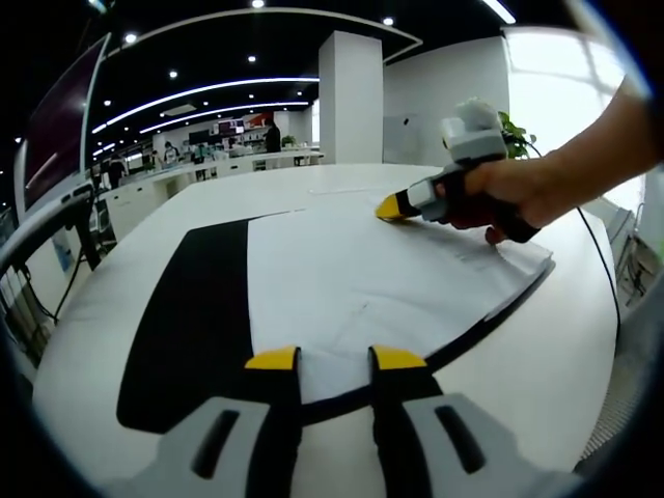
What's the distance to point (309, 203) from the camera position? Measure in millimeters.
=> 406 millimeters
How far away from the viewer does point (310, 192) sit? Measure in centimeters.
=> 49.2 centimeters
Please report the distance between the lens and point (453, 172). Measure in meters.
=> 0.189 meters
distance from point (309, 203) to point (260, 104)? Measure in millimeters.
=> 6730 millimeters
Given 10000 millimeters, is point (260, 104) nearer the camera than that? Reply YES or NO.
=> YES
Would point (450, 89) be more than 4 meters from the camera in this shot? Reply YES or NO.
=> NO
